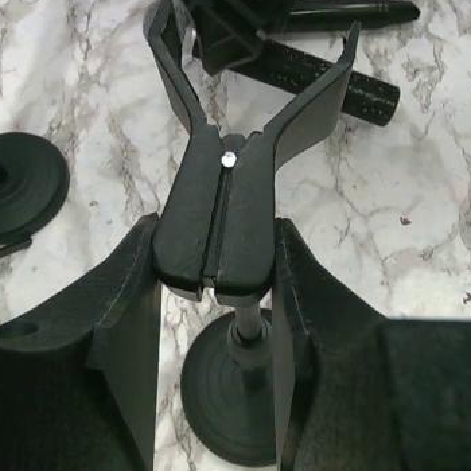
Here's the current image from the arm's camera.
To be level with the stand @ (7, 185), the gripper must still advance 8 inches.
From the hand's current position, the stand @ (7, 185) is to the left.
